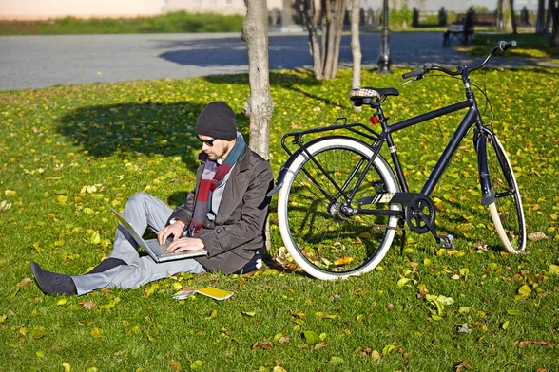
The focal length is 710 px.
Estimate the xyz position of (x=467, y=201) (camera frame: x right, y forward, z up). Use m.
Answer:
(1.78, 6.68, -0.15)

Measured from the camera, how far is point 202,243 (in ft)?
15.4

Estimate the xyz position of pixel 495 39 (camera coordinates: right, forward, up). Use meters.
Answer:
(8.88, 28.98, 6.03)

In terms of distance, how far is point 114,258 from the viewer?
4886 mm

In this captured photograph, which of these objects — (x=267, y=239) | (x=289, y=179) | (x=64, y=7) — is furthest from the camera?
(x=64, y=7)

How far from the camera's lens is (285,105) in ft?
39.3

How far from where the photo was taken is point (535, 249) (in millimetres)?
5402

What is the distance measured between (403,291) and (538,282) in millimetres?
950

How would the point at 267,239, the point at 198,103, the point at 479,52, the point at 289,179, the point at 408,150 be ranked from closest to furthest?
the point at 289,179 < the point at 267,239 < the point at 408,150 < the point at 198,103 < the point at 479,52

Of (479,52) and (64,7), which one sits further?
(64,7)

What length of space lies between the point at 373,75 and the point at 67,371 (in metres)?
12.9

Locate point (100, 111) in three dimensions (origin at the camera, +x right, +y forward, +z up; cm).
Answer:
(-306, 1206, 128)

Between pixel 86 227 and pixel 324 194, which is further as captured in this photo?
pixel 86 227

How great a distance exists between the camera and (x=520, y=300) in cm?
451

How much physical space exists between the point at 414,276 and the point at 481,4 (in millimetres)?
61217

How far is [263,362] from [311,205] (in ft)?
5.88

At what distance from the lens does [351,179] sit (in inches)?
185

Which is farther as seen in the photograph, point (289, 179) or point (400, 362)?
point (289, 179)

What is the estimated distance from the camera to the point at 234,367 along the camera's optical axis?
3774 millimetres

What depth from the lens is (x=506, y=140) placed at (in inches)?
357

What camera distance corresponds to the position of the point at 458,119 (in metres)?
10.4

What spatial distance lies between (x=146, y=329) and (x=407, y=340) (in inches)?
60.2

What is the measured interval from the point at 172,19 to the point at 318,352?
40.1 meters
